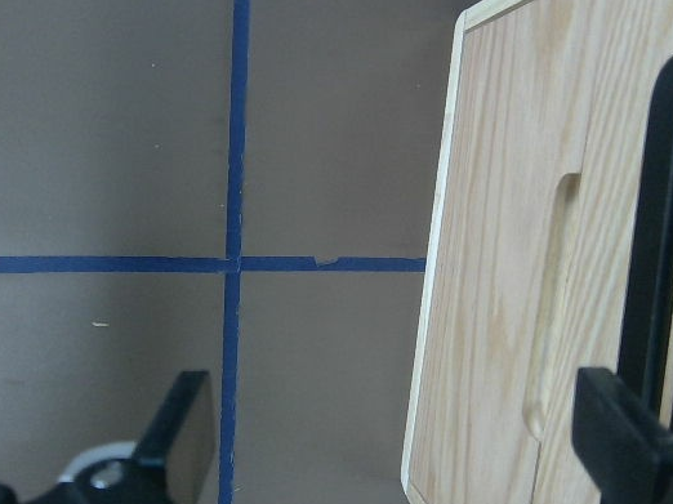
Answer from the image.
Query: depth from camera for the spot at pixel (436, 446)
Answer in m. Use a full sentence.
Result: From the lens, the spot at pixel (436, 446) is about 0.383 meters away.
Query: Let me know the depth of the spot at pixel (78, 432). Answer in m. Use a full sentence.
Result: The distance from the camera to the spot at pixel (78, 432) comes out to 0.386 meters.
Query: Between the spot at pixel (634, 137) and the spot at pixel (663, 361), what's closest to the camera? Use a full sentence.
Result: When the spot at pixel (634, 137) and the spot at pixel (663, 361) are compared by distance to the camera, the closer is the spot at pixel (663, 361).
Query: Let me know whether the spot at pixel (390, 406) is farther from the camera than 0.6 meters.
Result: no
